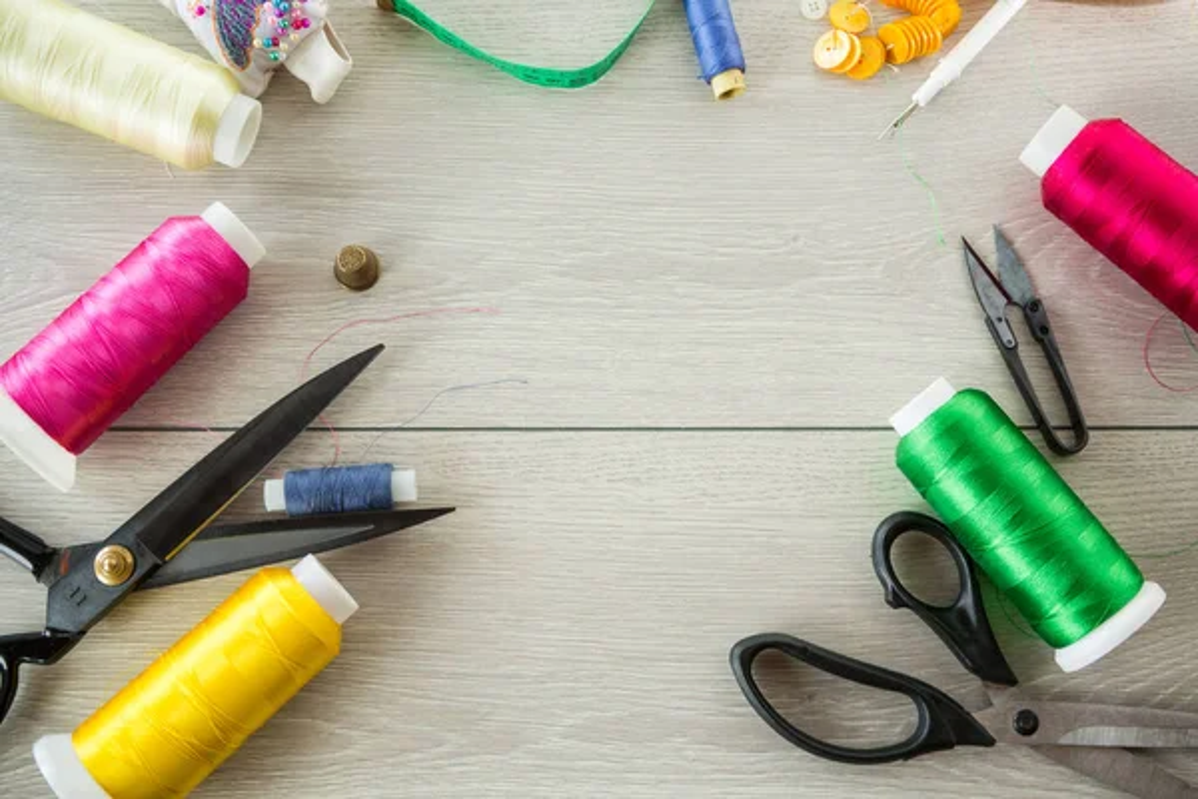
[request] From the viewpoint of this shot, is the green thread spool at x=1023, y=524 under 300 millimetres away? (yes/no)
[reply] No
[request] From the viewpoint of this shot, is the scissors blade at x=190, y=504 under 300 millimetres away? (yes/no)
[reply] No
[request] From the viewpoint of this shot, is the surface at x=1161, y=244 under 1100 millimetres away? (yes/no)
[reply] Yes
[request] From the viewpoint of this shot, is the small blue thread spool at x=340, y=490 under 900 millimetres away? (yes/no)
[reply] Yes
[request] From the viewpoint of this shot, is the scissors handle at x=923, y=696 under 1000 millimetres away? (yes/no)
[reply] Yes
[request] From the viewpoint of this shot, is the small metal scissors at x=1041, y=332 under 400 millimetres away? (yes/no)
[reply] No
